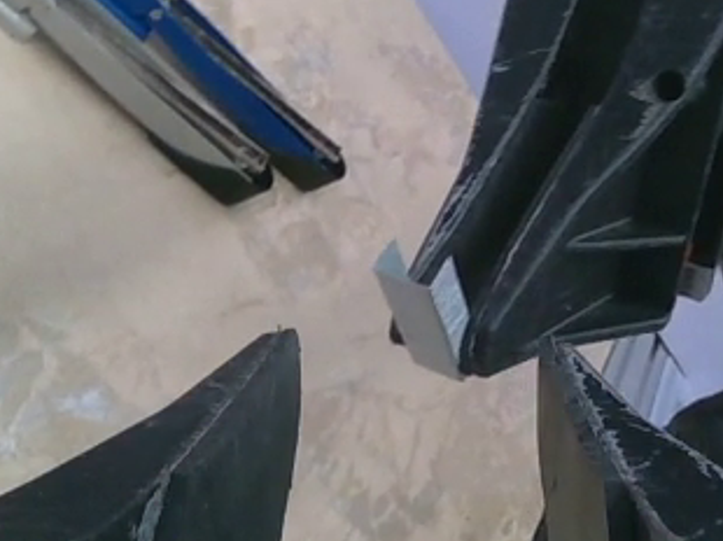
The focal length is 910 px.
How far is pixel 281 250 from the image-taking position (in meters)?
0.528

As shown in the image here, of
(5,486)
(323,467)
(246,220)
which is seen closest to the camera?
(5,486)

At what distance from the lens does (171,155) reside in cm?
48.7

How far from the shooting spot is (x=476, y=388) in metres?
0.619

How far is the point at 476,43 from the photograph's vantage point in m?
0.845

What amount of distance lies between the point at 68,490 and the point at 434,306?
0.091 m

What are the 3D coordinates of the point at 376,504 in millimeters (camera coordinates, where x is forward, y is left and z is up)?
(496, -9, -124)

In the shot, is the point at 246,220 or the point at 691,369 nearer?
the point at 246,220

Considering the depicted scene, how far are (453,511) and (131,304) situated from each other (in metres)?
0.231

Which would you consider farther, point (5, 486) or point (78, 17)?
point (78, 17)

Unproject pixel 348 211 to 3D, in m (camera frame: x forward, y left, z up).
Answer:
(0.594, 0.007, 0.039)

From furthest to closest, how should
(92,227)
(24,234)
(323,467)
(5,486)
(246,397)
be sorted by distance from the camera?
(323,467), (92,227), (24,234), (5,486), (246,397)

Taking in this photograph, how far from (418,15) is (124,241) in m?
0.457

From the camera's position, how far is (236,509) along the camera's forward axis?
0.341 feet

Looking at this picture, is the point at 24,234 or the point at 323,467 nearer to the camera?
the point at 24,234

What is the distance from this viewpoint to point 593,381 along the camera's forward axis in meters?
0.120

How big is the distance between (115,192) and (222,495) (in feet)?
1.231

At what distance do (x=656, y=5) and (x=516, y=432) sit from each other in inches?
18.11

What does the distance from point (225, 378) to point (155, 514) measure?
43 mm

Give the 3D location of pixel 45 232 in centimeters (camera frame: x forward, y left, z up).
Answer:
(41.4, 13.7, 1.7)

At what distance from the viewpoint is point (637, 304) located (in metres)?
0.231

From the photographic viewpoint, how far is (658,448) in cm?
9.6

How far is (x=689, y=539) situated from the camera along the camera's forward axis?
7.2cm
